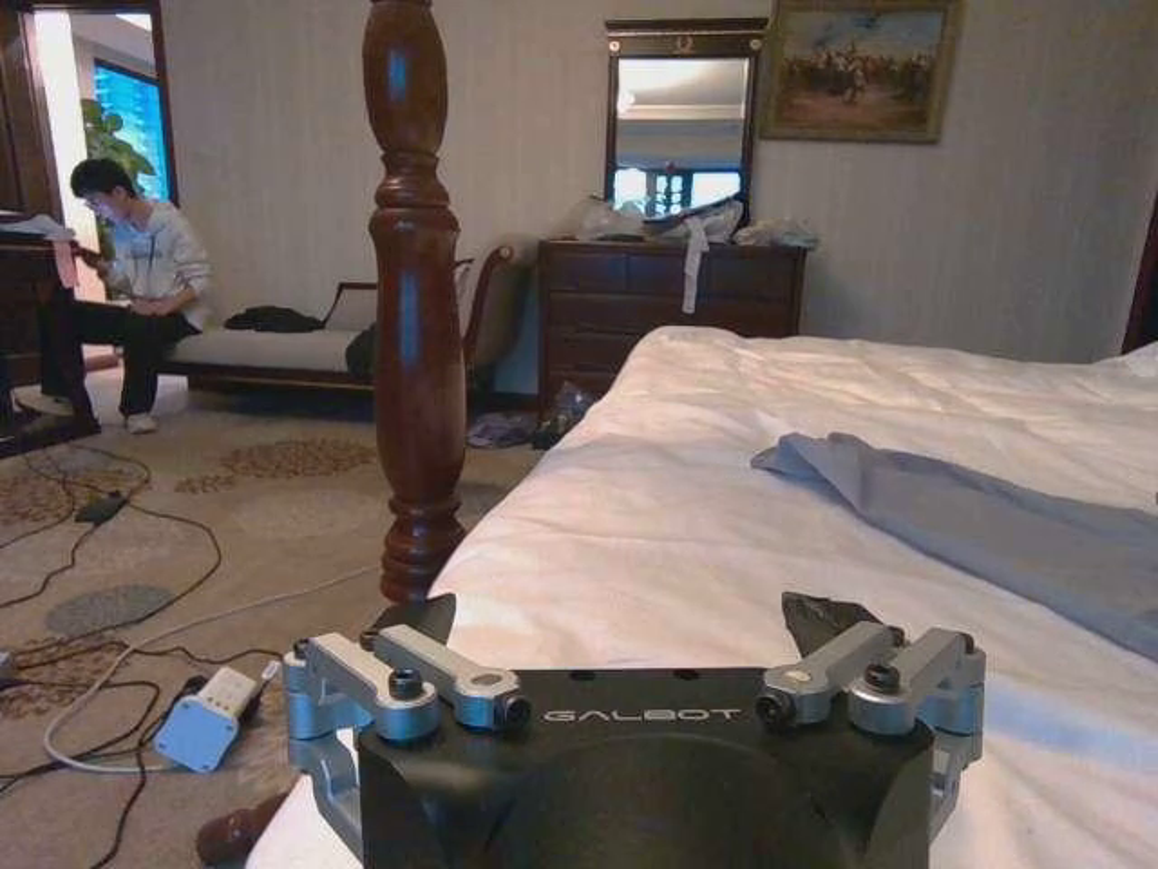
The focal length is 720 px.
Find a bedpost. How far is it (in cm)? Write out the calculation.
Location: (420, 381)
Opposite edges: (378, 300), (454, 298)
Size in pixels = √((454 − 378)² + (300 − 298)²) = 76 px
Actual size ≈ 7.5 cm
Distance from the camera = focal length × actual size / size in pixels = 720 × 7.5 / 76 = 71.1 cm
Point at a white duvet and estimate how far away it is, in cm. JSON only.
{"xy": [645, 551], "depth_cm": 39.4}
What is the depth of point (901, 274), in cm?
343.9
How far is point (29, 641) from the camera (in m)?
1.45
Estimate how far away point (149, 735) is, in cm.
118.7
